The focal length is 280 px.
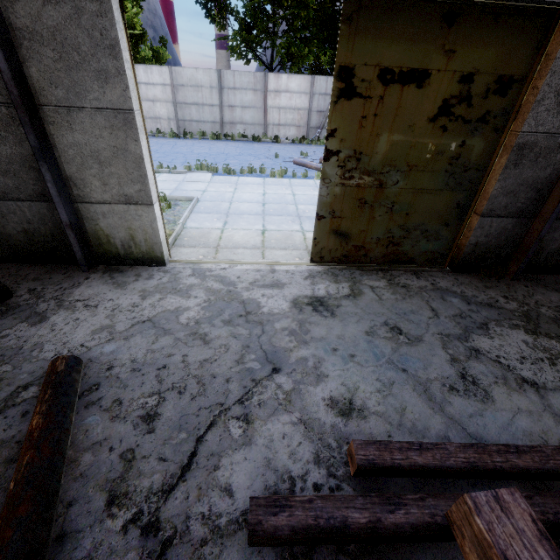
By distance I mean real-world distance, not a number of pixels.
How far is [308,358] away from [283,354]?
0.32m

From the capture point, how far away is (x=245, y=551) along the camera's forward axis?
2090mm

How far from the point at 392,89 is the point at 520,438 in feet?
15.1

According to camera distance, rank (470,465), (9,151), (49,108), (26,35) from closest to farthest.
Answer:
(470,465) → (26,35) → (49,108) → (9,151)

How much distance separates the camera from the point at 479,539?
40.6 inches

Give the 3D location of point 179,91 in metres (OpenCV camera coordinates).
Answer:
(-6.28, -11.83, 17.56)

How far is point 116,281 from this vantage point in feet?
15.7

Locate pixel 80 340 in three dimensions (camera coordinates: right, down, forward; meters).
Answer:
(-2.62, 0.80, 3.68)

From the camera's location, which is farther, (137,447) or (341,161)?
(341,161)

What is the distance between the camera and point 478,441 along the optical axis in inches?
112

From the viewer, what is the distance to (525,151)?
4355 mm

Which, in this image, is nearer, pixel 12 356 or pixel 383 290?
pixel 12 356

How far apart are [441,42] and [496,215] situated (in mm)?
2897

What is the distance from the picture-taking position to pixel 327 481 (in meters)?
2.49

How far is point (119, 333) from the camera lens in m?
3.81

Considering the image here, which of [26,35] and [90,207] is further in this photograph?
[90,207]

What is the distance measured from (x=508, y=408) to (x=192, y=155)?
15.0m

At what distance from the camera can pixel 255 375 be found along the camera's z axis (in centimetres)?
337

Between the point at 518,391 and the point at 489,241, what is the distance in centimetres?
297

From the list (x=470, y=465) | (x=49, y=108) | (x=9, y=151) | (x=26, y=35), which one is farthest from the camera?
(x=9, y=151)

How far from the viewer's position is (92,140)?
13.2ft

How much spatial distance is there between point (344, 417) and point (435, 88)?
181 inches

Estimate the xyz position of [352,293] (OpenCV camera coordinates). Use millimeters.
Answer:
(1250, 235, 4848)
